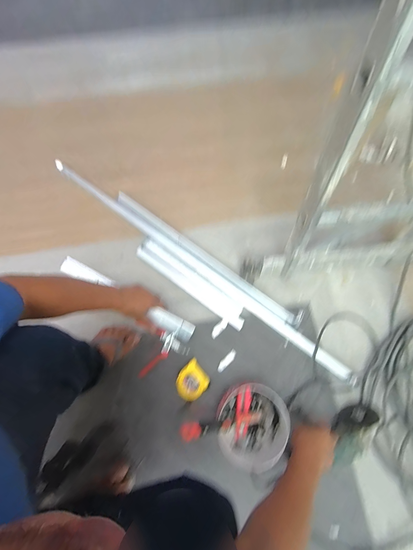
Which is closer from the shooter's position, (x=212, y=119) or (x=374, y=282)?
(x=374, y=282)

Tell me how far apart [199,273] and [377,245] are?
0.524 meters

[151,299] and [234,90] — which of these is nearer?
[151,299]

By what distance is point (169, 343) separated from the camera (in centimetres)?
71.5

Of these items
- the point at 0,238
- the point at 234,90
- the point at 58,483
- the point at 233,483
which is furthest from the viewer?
the point at 234,90

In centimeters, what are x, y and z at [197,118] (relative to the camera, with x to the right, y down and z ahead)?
(-3.3, -54.7, 85.2)

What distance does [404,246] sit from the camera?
70.0 centimetres

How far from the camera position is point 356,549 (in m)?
0.601

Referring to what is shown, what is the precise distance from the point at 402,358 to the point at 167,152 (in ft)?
3.202

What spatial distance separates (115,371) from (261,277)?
1.624 feet

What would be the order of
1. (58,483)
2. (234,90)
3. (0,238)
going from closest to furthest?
(58,483), (0,238), (234,90)

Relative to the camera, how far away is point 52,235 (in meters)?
0.789

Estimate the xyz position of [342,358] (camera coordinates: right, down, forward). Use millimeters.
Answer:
(393, 242, 705)

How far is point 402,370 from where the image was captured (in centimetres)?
66.8

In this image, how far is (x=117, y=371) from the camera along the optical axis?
0.673 meters

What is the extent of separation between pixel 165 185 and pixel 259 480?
922 millimetres

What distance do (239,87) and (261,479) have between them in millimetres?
1180

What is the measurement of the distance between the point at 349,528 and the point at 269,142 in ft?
3.766

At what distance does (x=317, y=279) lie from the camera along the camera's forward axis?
76.7 cm

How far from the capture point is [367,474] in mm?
672

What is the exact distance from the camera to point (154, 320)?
25.63 inches

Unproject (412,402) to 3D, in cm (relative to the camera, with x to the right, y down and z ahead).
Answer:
(56.2, 34.9, 66.8)

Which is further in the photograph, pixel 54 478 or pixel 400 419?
pixel 400 419
